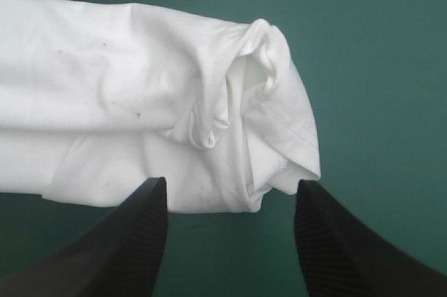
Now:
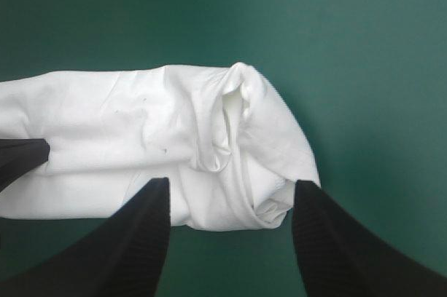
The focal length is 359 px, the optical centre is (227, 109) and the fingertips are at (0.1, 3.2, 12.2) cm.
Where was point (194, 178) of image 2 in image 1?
[165, 151]
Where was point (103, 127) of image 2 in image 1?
[31, 71]
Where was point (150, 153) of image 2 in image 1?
[114, 117]
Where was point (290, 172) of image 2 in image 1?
[296, 154]
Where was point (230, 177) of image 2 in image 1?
[224, 155]
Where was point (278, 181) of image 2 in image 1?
[282, 163]
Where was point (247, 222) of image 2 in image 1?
[235, 206]
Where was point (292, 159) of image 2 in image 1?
[301, 139]
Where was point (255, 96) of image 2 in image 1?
[282, 64]
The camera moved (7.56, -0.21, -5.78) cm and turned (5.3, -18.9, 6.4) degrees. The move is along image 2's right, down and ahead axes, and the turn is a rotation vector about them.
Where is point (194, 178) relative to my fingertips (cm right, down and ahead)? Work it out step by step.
In image 1: (165, 151)
Lens distortion: small
With the camera's turn undone = (165, 151) rotated by (-5.3, 18.9, -6.4) degrees = (291, 185)
Disparity in x = 291 - 194 = 97 px
Pixels from centre = 291 - 227 = 64 px
Depth = (focal length * move right - pixels from centre * move ahead) / disparity = (359 * 7.56 - 64 * (-5.78)) / 97 = (2714.04 - (-369.92)) / 97 = 3083.96 / 97 = 31.8 cm
Right of the camera = (x - centre x) * depth / focal length = (194 - 227) * 31.8 / 359 = -2.9 cm
Down from the camera = (y - centre y) * depth / focal length = (178 - 109) * 31.8 / 359 = 6.1 cm
From the fingertips = (right, down, depth) - fingertips = (-2.9, 6.1, 31.8) - (0.1, 3.2, 12.2) = (-3.0, 2.9, 19.6) cm
Between the fingers? no
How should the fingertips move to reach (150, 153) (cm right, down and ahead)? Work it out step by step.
In image 1: (114, 117)
Lens distortion: small
With the camera's turn undone = (114, 117) rotated by (-5.3, 18.9, -6.4) degrees = (239, 155)
Disparity in x = 239 - 150 = 89 px
Pixels from centre = 239 - 227 = 12 px
Depth = (focal length * move right - pixels from centre * move ahead) / disparity = (359 * 7.56 - 12 * (-5.78)) / 89 = (2714.04 - (-69.36)) / 89 = 2783.4 / 89 = 31.3 cm
Right of the camera = (x - centre x) * depth / focal length = (150 - 227) * 31.3 / 359 = -6.7 cm
Down from the camera = (y - centre y) * depth / focal length = (153 - 109) * 31.3 / 359 = 3.8 cm
From the fingertips = (right, down, depth) - fingertips = (-6.7, 3.8, 31.3) - (0.1, 3.2, 12.2) = (-6.8, 0.6, 19.1) cm
Between the fingers? no
